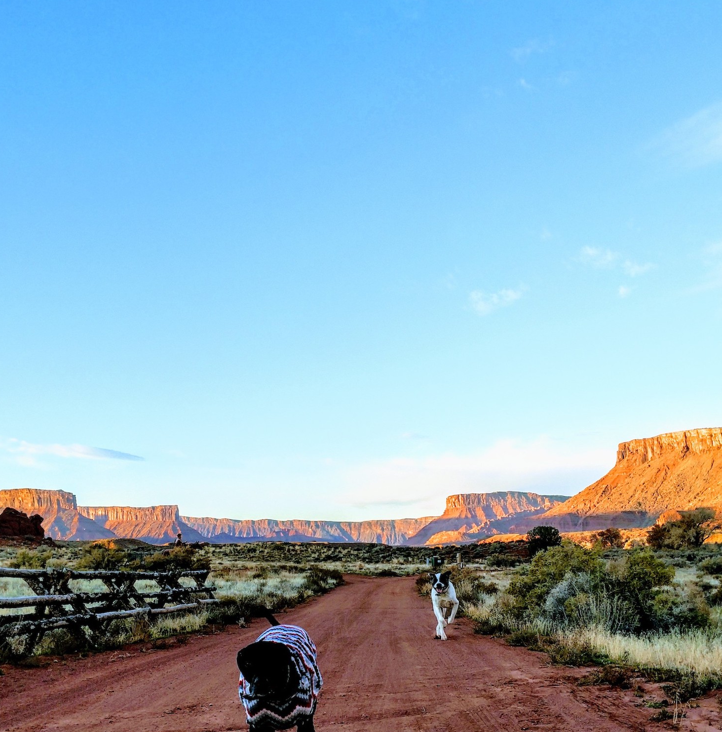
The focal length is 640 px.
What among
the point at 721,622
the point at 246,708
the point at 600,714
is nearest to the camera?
the point at 246,708

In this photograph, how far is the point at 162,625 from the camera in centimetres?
1528

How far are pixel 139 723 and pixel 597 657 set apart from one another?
704 cm

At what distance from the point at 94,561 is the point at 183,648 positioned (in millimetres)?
18214

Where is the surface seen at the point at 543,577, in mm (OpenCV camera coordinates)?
(4455, 5220, 15469)

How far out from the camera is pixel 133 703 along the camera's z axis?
8.21 metres

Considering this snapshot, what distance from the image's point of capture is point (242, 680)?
14.9 feet

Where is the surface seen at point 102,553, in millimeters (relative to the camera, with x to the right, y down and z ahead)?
(-12621, 9237, 30640)

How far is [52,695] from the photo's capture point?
8769mm

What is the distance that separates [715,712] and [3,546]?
233ft

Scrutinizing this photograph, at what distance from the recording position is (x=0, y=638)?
36.5 feet

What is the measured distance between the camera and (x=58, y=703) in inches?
325

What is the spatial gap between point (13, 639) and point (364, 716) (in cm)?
776

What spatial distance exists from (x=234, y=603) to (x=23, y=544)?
204 feet

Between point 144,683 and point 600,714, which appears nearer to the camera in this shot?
point 600,714

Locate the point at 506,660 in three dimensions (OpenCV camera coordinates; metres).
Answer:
(2.50, 5.08, 10.80)

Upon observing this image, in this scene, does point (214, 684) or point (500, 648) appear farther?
point (500, 648)

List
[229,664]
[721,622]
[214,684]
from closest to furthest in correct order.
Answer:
1. [214,684]
2. [229,664]
3. [721,622]

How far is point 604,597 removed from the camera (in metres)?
12.8

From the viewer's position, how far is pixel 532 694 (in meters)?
8.12

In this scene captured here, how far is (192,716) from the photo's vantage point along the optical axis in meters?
7.43

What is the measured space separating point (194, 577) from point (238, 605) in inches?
111

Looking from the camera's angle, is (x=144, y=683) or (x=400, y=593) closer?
(x=144, y=683)
